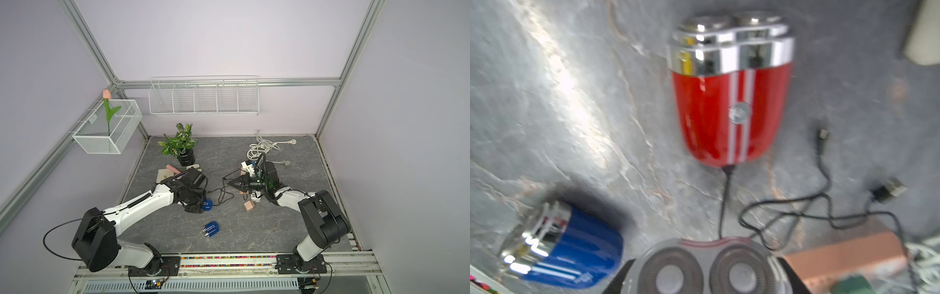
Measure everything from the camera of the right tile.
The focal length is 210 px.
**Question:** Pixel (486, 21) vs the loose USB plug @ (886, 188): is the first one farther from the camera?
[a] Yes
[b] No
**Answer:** b

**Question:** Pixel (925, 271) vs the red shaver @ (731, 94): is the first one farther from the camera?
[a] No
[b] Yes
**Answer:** b

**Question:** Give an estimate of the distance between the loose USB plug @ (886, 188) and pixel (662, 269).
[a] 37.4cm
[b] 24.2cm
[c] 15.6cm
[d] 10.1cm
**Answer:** b

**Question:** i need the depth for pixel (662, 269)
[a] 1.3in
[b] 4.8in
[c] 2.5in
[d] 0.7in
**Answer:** c

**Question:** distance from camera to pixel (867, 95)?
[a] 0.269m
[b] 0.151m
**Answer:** b

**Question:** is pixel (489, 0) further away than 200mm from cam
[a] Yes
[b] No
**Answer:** b

